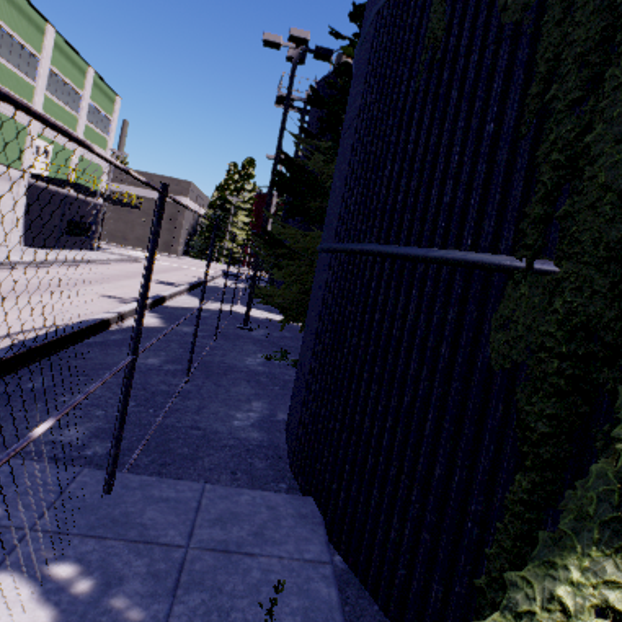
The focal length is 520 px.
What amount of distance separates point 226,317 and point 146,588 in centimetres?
1694

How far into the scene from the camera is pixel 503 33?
12.7 feet

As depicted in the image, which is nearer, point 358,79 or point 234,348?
point 358,79

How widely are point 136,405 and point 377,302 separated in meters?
5.02

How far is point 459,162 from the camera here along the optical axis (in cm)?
419

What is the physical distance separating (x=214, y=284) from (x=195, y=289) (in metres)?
7.14

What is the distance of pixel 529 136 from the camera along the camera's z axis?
11.8ft

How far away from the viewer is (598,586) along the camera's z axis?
193 cm

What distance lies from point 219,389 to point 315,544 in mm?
5540

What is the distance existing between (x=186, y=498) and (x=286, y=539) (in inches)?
44.4

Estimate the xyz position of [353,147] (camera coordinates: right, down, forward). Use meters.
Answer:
(0.55, -2.09, 6.50)

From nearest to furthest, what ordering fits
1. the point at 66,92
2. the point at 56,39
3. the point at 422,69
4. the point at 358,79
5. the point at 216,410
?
the point at 422,69 < the point at 358,79 < the point at 216,410 < the point at 56,39 < the point at 66,92

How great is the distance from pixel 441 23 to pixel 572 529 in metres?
4.35

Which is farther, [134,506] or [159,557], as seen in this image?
[134,506]

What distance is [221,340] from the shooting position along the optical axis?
15.4 m

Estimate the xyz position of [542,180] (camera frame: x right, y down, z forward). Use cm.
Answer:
(157, -89, 341)

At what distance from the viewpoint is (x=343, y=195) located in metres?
6.59

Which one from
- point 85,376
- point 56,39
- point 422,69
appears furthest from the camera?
point 56,39

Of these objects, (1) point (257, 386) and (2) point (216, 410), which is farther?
(1) point (257, 386)

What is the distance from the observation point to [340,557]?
509 centimetres

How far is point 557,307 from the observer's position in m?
3.18

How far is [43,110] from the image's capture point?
36723 mm

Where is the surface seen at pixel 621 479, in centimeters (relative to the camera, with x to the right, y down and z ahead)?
(126, 68, 210)
